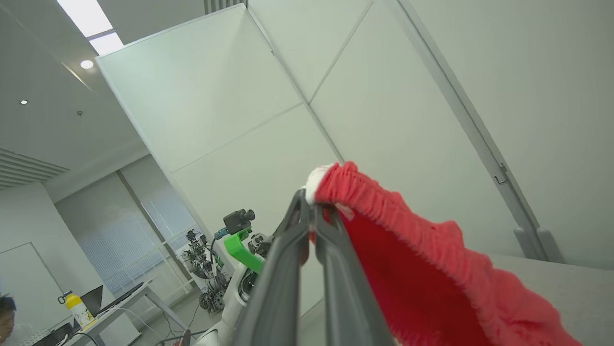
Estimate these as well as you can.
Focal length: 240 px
Q: Kindly provide the distance between the spot at 553,270 and the spot at 528,273.
[a] 26 millimetres
[b] 90 millimetres
[c] 39 millimetres
[d] 59 millimetres
A: c
Q: What's the range from the camera to the spot at 528,273?
[a] 305 millimetres
[b] 440 millimetres
A: b
Q: Does the gap between the lens and the spot at 568,276 exceed 200 millimetres?
[a] Yes
[b] No
A: a
Q: Along the viewing direction, how far away is the spot at 553,270?
[a] 2618 millimetres
[b] 1414 millimetres
[c] 764 millimetres
[d] 412 millimetres
A: d
